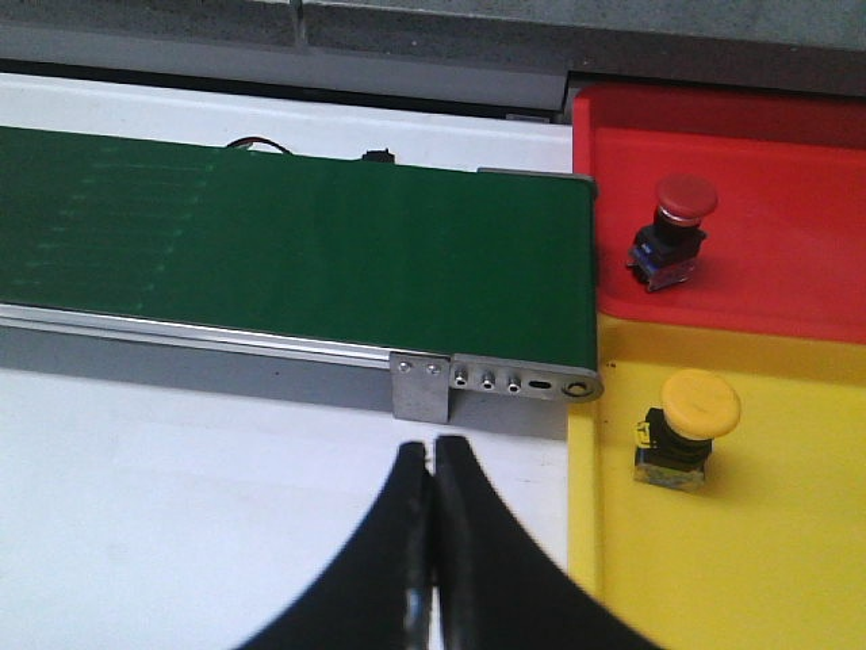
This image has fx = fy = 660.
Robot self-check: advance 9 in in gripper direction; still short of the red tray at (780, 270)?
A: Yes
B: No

A

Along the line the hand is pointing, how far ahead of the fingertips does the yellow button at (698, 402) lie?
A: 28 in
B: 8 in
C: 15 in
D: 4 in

B

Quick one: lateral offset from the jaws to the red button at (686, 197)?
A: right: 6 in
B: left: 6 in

A

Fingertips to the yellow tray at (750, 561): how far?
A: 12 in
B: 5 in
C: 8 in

A

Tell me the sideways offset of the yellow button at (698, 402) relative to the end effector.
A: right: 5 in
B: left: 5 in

A

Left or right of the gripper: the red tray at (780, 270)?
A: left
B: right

B

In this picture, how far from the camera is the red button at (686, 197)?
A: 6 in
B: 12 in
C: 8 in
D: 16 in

D

